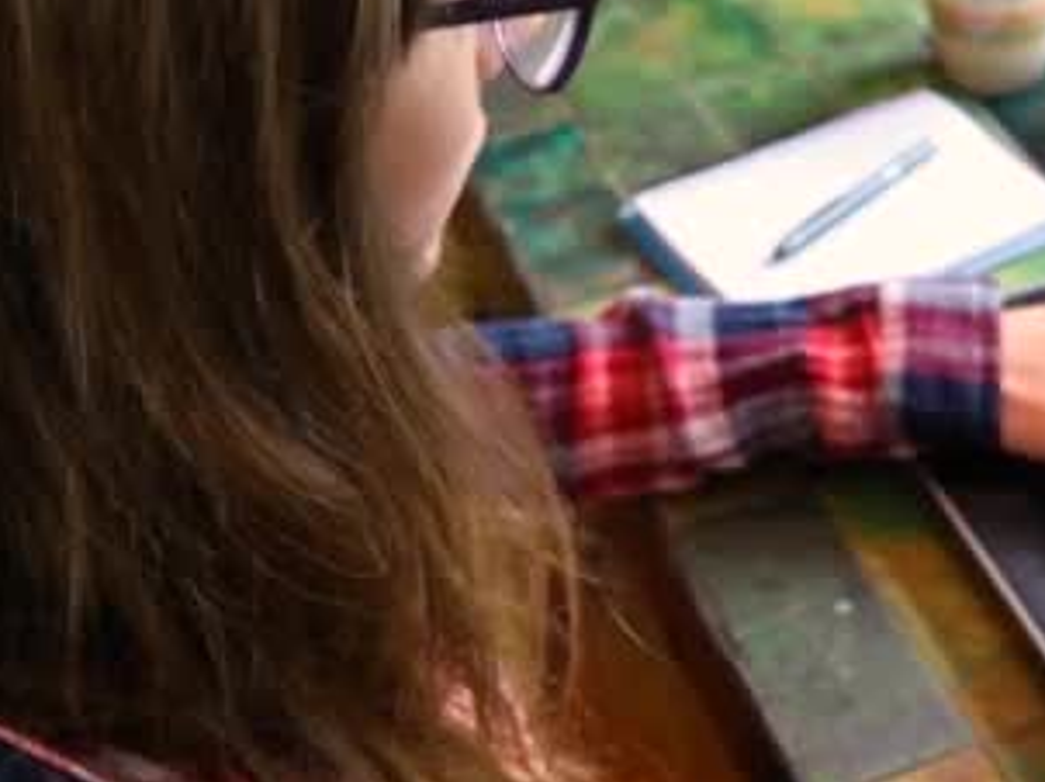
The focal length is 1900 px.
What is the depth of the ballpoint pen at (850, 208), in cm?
89.8
